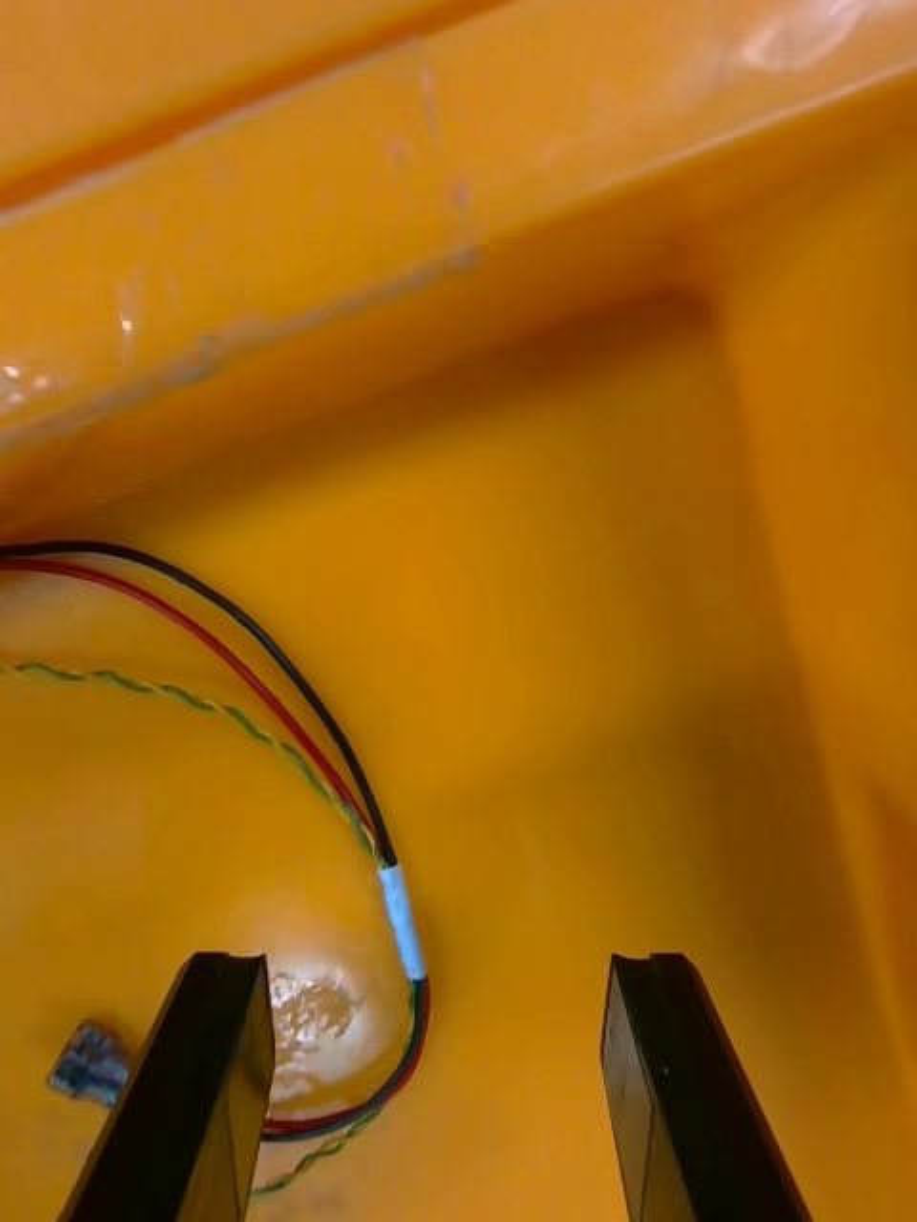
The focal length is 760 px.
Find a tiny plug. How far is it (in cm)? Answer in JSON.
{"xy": [90, 1064], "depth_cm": 14.8}
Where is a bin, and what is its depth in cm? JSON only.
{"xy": [574, 573], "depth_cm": 12.9}
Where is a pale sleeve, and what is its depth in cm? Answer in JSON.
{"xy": [402, 921], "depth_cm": 14.1}
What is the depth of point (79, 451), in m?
0.072
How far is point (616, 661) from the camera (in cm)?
13.3
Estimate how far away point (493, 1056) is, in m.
0.155
